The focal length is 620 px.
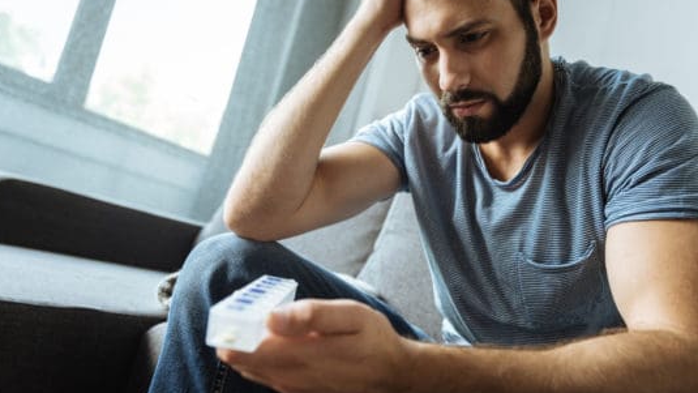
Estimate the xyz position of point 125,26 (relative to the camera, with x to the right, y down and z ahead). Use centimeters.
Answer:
(-70, -53, 199)

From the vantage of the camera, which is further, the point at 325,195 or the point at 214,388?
the point at 325,195

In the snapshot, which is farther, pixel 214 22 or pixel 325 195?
pixel 214 22

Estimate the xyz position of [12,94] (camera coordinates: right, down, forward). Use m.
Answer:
(-0.95, -0.29, 1.81)

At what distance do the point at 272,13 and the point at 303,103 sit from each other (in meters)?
1.51

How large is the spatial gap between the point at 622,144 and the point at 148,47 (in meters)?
1.64

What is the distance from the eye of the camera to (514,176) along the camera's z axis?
0.95m

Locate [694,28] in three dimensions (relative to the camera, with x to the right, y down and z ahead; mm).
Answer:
(946, -461, 1684)

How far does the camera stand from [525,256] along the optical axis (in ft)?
2.96

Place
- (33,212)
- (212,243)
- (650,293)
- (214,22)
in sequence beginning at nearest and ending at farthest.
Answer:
(650,293) < (212,243) < (33,212) < (214,22)

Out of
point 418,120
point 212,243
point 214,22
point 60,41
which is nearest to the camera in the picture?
point 212,243

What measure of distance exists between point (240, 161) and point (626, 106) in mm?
1667

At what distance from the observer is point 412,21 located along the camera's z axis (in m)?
1.00

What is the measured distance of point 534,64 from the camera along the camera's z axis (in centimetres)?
100

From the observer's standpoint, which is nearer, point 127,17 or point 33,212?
point 33,212

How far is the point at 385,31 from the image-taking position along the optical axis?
106cm

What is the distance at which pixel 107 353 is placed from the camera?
1.07 m

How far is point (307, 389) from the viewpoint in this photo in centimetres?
53

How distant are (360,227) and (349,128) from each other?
2.88 feet

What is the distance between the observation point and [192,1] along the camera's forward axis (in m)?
2.15

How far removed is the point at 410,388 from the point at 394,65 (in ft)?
6.48

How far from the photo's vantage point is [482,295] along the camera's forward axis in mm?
959

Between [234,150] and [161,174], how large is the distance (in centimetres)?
28
